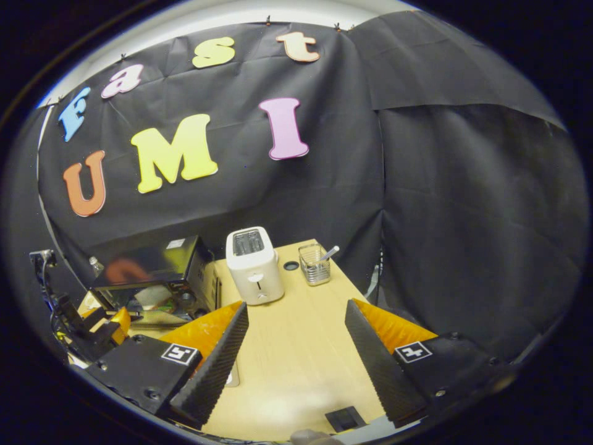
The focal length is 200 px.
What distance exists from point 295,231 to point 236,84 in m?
0.796

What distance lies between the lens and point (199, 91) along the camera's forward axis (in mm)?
569

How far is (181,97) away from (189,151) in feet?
0.947

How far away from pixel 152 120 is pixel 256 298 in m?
0.860

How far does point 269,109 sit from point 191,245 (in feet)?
2.141

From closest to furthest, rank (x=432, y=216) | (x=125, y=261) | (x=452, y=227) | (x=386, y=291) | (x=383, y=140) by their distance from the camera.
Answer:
(x=125, y=261)
(x=452, y=227)
(x=432, y=216)
(x=383, y=140)
(x=386, y=291)

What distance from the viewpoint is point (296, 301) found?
500 mm

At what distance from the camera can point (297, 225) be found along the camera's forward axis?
88.2cm

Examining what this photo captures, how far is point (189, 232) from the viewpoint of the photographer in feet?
2.412

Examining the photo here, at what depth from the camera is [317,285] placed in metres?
0.562

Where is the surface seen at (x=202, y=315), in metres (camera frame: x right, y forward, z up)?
(-0.227, 0.392, -0.255)

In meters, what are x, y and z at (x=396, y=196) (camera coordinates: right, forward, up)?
(0.482, 0.860, 0.141)

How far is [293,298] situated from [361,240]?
641 mm

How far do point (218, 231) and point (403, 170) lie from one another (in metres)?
0.860

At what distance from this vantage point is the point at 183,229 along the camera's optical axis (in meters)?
0.720

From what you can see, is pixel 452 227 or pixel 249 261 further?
pixel 452 227

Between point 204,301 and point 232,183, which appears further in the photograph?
point 232,183

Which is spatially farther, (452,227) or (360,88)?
(360,88)

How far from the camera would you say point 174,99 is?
0.541 meters

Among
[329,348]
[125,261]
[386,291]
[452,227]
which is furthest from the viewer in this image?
[386,291]

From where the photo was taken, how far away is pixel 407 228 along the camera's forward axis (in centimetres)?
83.0

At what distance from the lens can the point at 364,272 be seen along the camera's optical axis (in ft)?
3.681

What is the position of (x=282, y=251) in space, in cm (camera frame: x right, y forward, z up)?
(-5.4, 77.6, -12.9)
